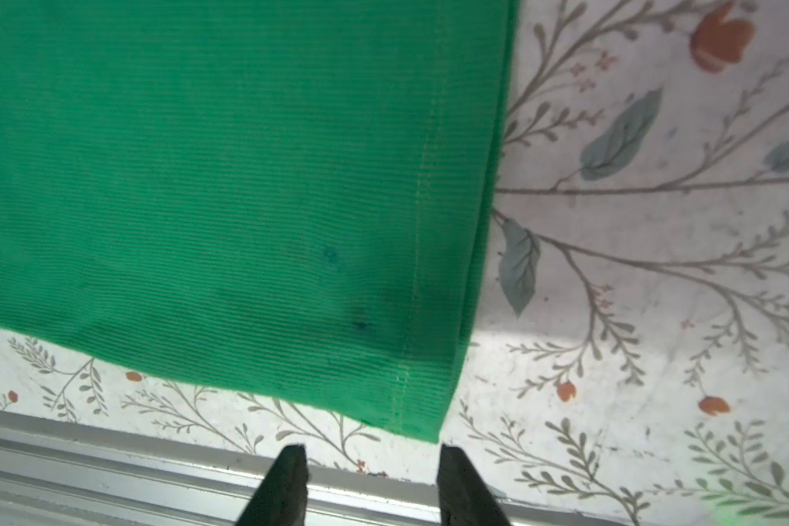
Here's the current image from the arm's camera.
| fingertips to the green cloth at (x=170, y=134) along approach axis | 5.7 cm |
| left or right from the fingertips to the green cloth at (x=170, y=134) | left |
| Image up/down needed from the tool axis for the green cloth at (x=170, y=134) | up |
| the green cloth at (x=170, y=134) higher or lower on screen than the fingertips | higher |
